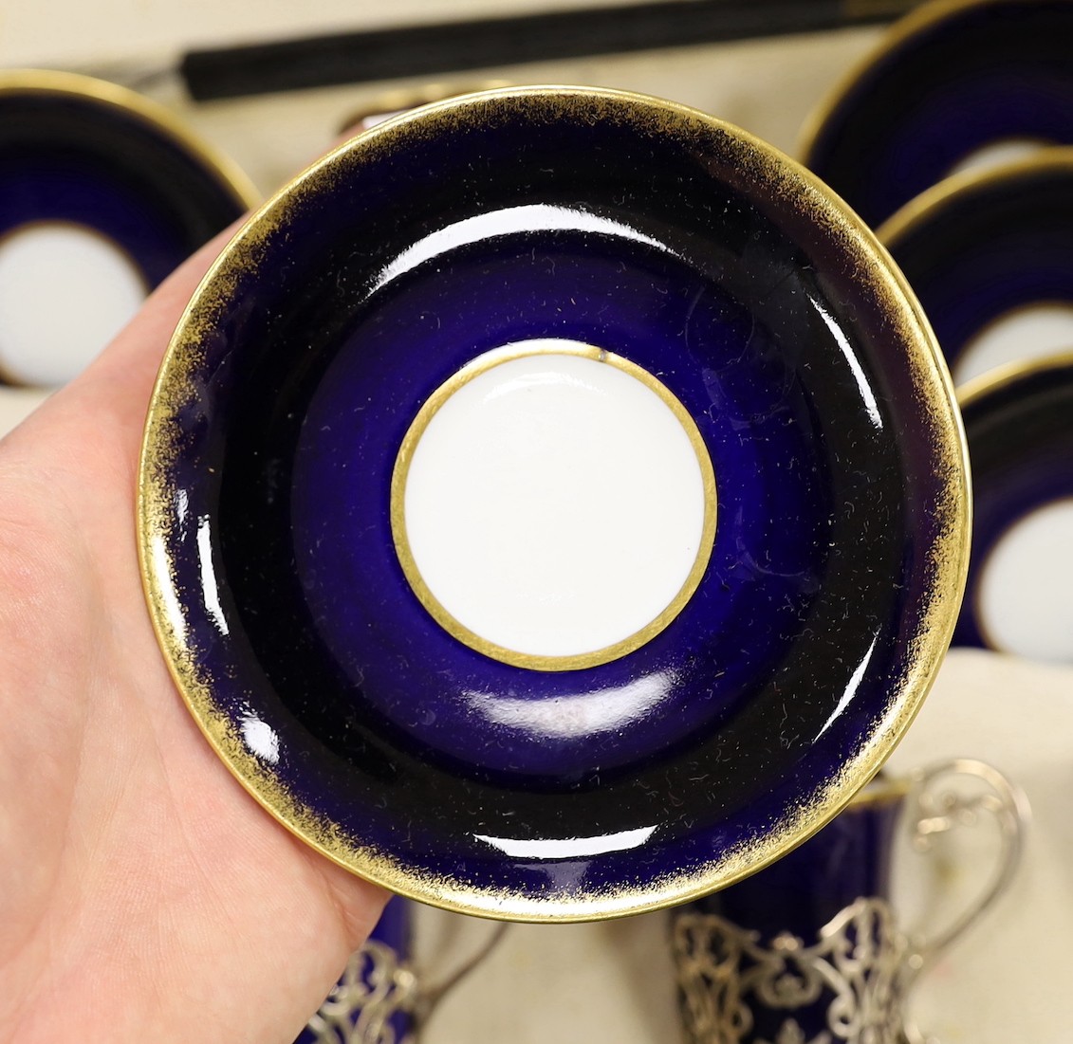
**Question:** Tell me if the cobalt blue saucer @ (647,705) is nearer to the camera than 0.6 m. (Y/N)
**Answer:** Y

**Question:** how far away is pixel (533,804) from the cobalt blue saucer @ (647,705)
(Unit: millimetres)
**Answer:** 22 mm

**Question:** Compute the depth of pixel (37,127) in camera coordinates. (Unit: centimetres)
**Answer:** 29.5 cm

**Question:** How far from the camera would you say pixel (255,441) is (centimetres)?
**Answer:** 22.3 cm

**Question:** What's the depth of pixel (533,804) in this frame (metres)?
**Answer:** 0.223 m

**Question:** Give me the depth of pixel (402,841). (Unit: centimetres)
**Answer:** 21.7 cm

